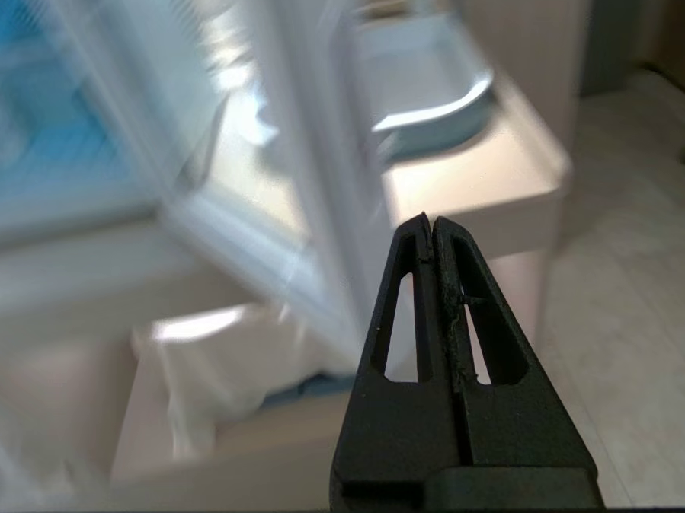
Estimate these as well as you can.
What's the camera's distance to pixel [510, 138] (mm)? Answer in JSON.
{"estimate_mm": 638}
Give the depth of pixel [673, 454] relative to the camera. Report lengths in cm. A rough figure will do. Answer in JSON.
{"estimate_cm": 110}
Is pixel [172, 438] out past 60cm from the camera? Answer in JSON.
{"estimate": true}
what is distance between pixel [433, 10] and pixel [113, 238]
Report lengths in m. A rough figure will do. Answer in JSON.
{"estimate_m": 0.64}
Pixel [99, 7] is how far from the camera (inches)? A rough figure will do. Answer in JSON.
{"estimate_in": 19}
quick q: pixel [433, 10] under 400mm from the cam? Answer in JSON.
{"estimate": false}
